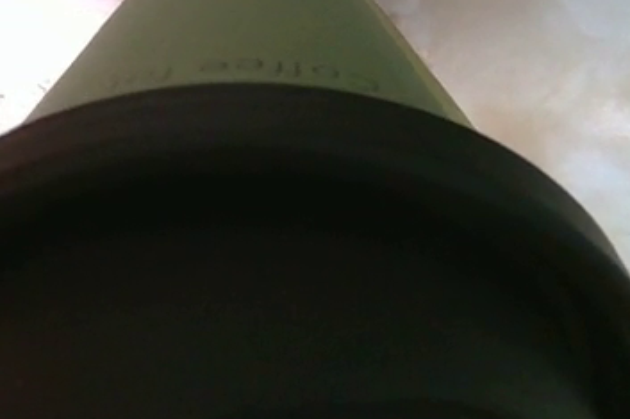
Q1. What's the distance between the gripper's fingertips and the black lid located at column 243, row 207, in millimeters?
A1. 44

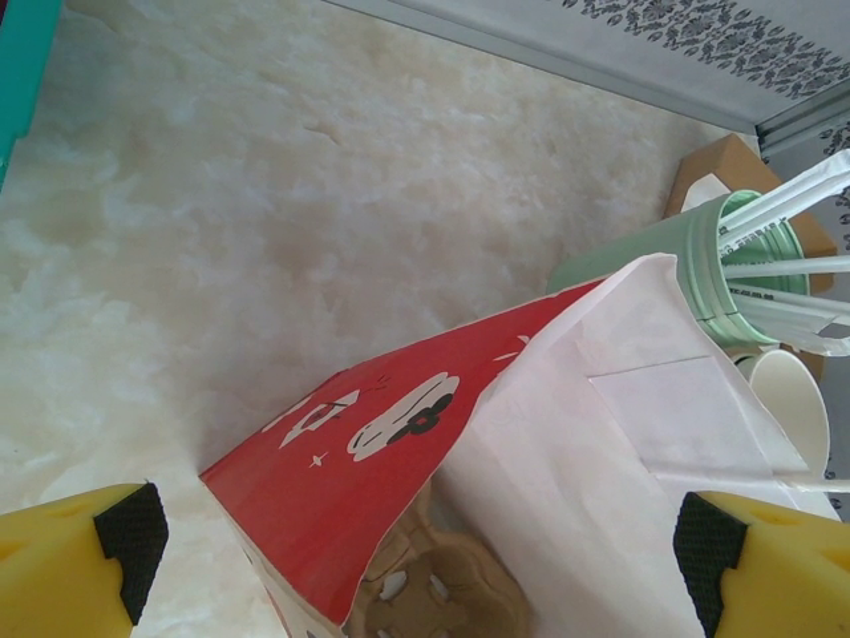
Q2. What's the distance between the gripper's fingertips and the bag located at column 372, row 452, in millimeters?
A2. 54

